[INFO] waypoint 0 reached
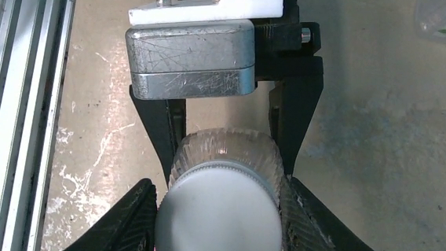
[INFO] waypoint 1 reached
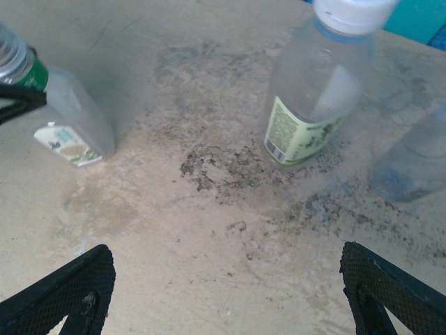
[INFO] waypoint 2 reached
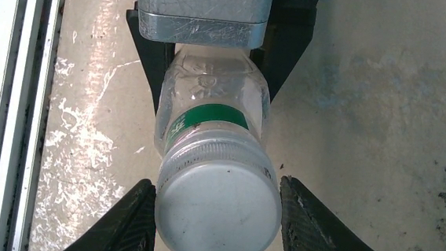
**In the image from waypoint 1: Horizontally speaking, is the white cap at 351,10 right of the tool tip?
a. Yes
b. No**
a

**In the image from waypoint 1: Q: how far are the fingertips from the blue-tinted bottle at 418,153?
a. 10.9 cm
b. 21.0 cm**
b

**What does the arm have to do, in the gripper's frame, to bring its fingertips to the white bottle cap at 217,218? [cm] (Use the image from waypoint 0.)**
0.0 cm left, 0.2 cm down, 0.7 cm back.

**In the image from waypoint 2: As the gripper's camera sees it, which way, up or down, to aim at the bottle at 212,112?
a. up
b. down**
a

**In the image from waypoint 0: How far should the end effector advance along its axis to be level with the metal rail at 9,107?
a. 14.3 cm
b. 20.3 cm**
b

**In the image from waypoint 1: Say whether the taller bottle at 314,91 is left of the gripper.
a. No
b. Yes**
a

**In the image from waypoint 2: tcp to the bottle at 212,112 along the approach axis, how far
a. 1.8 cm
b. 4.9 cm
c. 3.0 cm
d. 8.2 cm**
c

